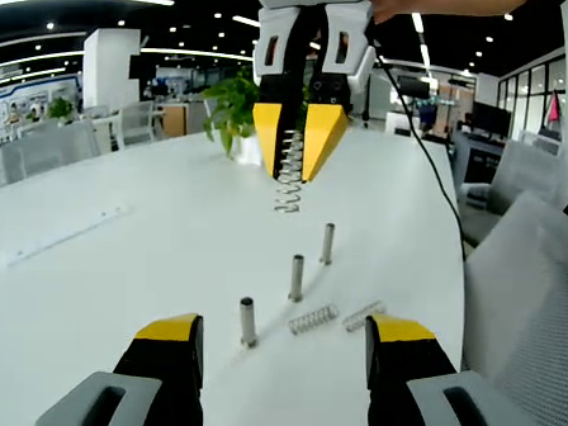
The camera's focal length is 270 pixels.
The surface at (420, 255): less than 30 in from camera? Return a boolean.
True
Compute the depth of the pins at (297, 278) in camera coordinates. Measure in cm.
Estimated at 27.8 cm.
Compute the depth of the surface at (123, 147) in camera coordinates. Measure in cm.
253.7 cm, roughly.
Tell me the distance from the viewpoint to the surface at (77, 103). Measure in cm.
Around 428.3 cm.
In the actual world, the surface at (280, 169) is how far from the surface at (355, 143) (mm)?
I get 1144 mm.
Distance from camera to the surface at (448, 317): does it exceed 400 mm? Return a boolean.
False
